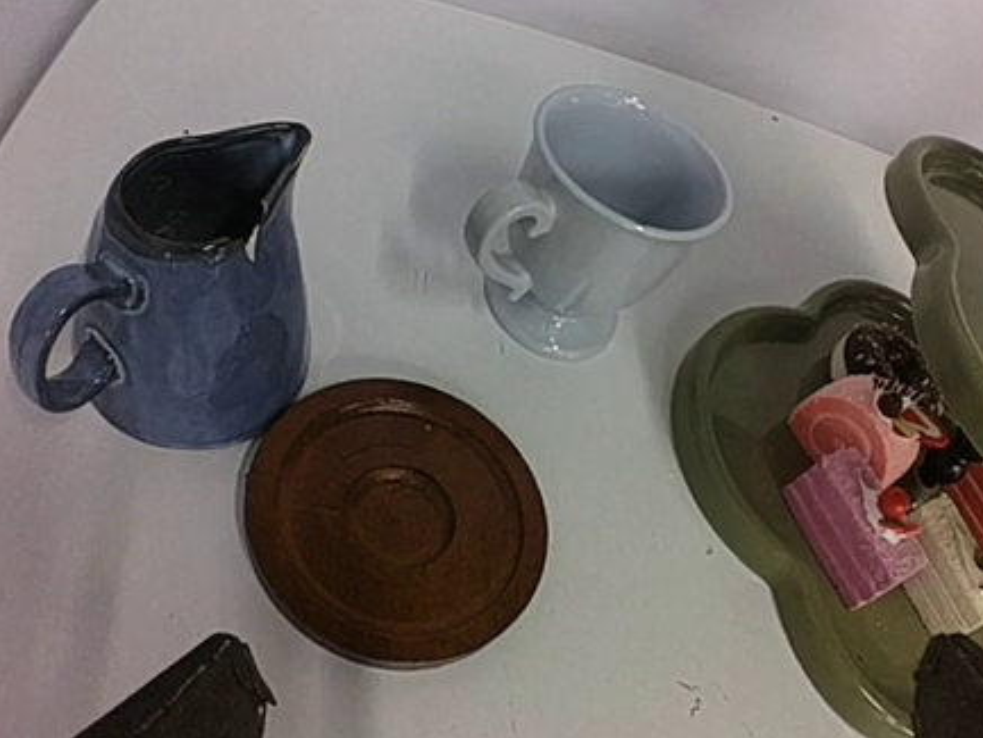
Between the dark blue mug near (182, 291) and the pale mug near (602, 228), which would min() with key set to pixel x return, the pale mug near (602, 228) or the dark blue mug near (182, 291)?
the dark blue mug
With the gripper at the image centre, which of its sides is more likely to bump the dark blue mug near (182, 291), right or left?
left
